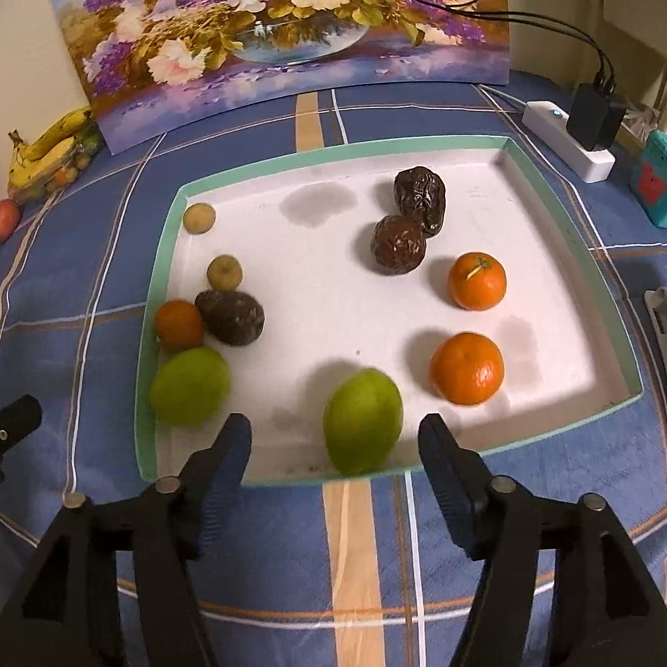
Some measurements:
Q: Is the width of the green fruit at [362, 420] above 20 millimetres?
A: yes
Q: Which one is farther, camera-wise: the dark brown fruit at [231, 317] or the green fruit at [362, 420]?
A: the dark brown fruit
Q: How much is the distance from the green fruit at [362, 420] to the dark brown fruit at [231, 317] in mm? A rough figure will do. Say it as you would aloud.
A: ninety-one millimetres
